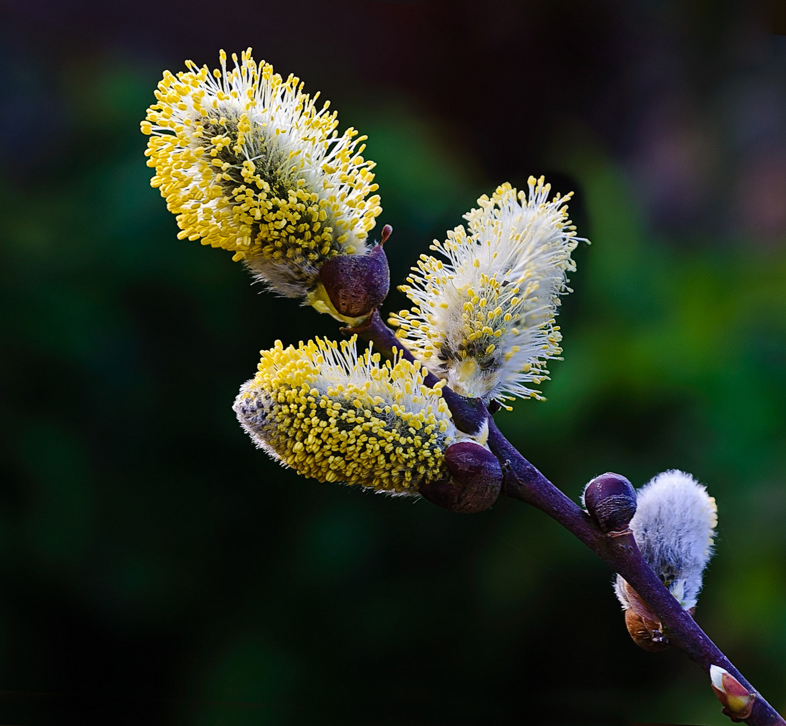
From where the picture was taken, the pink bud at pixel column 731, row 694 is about 4.4 inches away.
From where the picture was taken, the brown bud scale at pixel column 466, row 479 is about 4.2 inches away.
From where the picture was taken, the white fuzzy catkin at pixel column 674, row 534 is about 4.9 inches away.
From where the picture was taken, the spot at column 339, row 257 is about 4.4 inches away.
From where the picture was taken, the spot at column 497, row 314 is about 4.5 inches away.
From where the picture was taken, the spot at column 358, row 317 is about 4.4 inches away.
